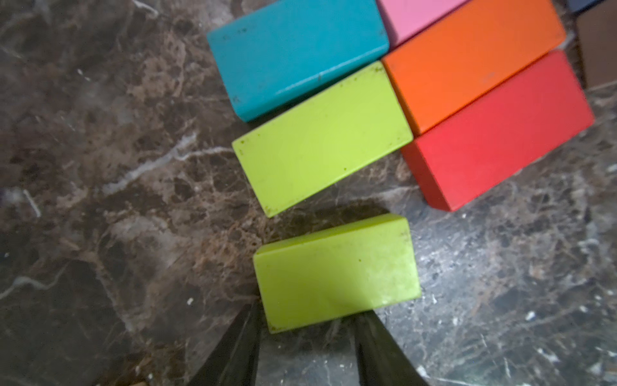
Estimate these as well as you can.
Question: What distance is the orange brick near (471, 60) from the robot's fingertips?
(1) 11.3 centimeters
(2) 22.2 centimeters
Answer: 1

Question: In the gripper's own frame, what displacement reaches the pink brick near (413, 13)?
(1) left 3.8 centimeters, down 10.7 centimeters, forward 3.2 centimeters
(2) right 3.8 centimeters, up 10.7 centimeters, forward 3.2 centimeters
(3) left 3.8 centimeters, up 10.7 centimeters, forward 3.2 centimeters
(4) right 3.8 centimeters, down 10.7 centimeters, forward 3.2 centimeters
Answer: 2

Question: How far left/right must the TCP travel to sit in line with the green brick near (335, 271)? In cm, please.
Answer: right 1.1 centimeters

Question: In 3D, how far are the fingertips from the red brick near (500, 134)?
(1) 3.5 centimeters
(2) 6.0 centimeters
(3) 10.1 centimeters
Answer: 3

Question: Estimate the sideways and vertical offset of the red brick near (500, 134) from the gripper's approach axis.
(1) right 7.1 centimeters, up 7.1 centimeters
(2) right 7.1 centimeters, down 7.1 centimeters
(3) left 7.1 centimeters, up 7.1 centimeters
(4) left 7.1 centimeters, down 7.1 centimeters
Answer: 1

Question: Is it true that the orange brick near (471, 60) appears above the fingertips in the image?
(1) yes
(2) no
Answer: 1

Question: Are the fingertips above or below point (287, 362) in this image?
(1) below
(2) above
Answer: 2

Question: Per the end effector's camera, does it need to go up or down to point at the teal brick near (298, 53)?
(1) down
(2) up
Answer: 2

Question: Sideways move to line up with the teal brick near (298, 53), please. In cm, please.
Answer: left 0.3 centimeters

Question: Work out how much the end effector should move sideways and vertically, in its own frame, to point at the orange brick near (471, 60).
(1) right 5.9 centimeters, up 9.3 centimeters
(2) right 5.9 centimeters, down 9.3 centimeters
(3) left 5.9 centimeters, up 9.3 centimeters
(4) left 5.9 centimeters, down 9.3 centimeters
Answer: 1

